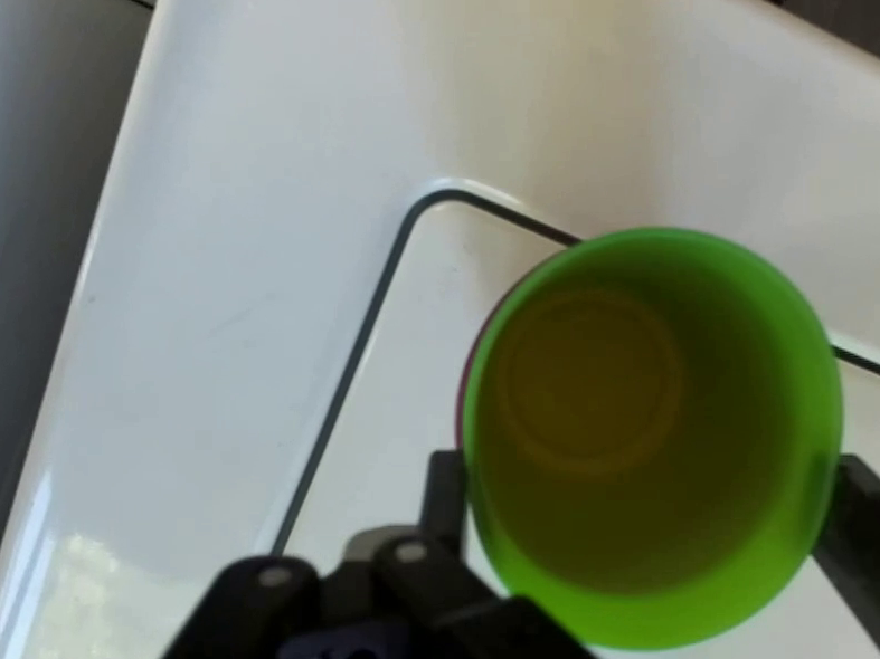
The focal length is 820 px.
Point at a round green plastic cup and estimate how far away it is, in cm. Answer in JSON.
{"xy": [652, 411], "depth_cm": 24.6}
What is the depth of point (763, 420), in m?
0.195
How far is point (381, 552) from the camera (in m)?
0.120
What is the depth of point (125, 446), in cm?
26.6
